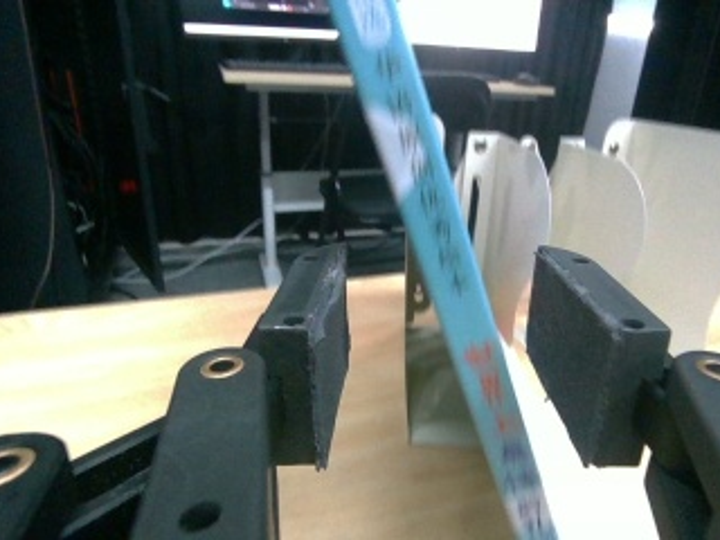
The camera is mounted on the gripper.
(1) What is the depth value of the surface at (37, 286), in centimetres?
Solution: Approximately 128.8 centimetres
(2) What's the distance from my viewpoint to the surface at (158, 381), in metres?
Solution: Approximately 0.332 metres
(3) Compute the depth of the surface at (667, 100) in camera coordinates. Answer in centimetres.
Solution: Approximately 127.4 centimetres
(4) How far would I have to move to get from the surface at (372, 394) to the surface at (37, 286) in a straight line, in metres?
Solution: Approximately 1.268 metres
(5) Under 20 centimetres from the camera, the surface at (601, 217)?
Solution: No
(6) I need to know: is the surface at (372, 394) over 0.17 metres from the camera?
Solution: Yes
